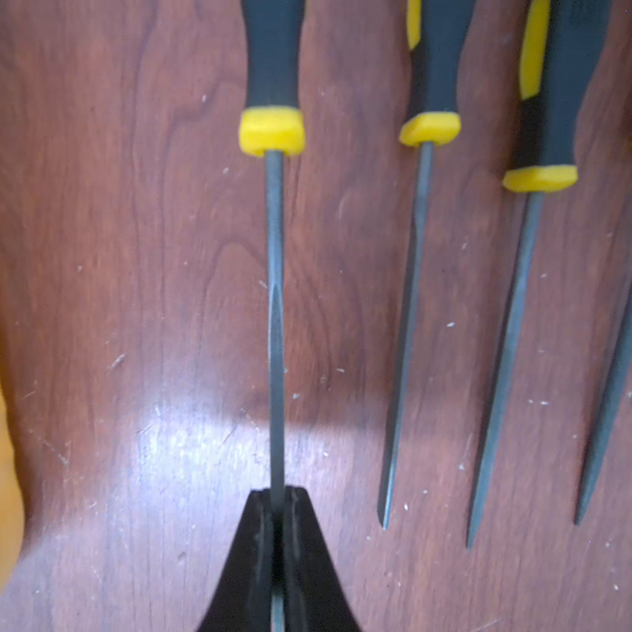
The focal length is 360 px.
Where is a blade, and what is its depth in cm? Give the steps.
Pixel: (414, 259)
Edge pixels: (382, 526), (428, 141)
Apparent span = sqrt((428 - 382)^2 + (526 - 141)^2) = 388 px
Physical span: about 11.5 cm
Depth = focal length * physical span / apparent span = 360 * 11.5 / 388 = 10.7 cm
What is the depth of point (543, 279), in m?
0.111
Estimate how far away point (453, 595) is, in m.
0.132
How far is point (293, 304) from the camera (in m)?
0.115
